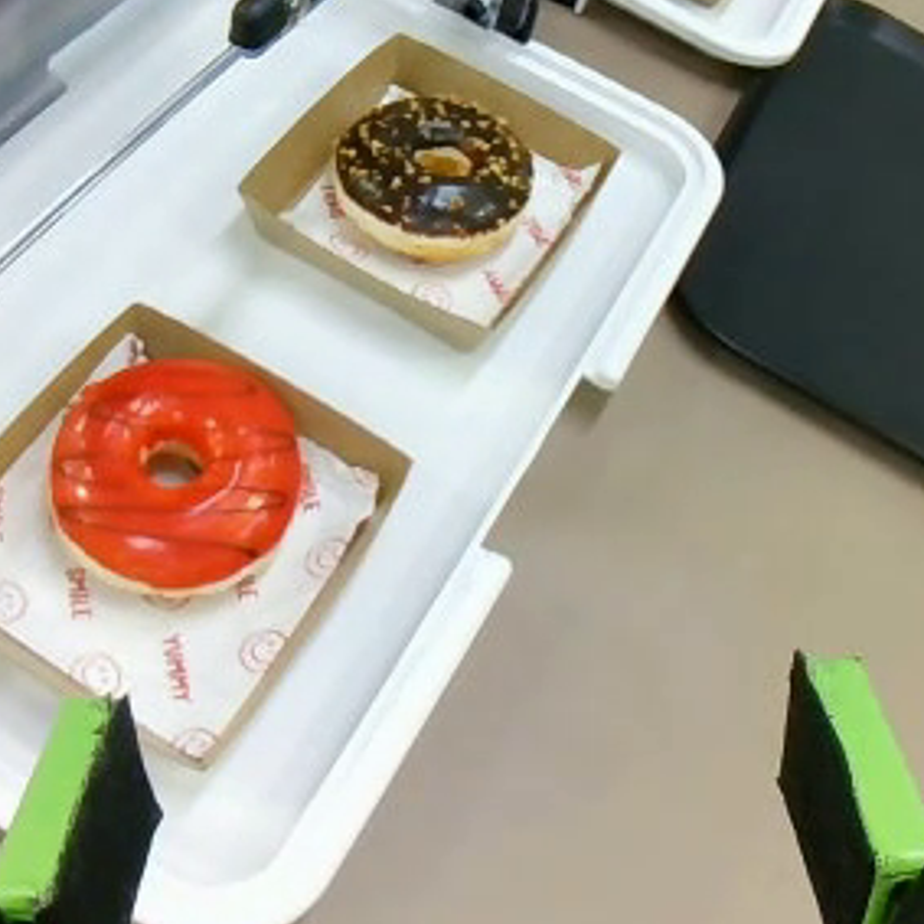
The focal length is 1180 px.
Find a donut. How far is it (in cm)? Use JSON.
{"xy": [177, 465], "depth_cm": 43.2}
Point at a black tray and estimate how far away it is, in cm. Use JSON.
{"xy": [915, 249], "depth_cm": 61.8}
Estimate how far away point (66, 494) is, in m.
0.41
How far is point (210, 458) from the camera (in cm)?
42.3
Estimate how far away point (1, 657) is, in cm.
38.8
